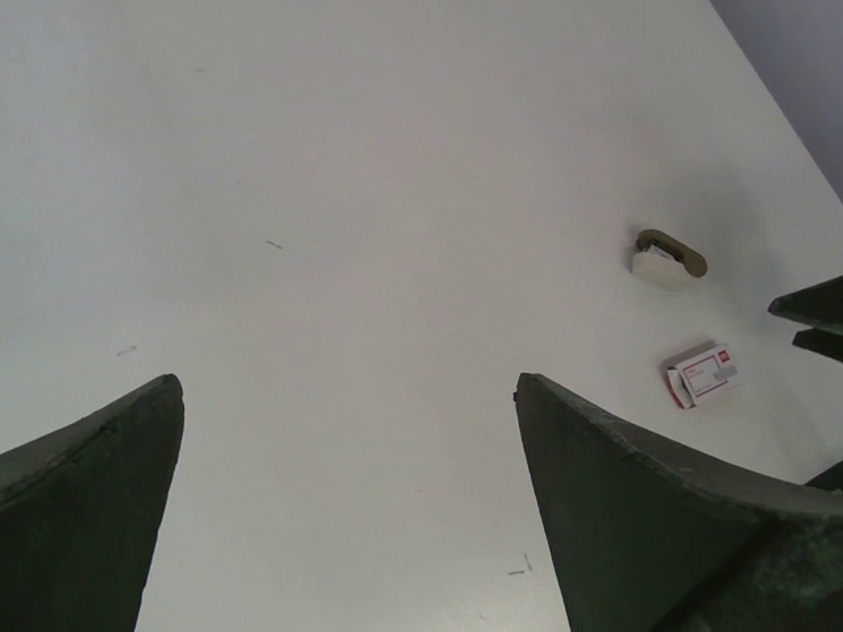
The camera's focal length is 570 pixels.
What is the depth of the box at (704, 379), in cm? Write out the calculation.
True size ≈ 4.5 cm
Edges: (691, 351), (713, 397)
Apparent size = √((713 - 691)² + (397 - 351)²) = 51 px
Distance = focal length · true size / apparent size = 570 · 4.5 / 51 = 50.3 cm
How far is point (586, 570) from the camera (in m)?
0.106
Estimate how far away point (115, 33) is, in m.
0.476
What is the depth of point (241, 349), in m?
0.414
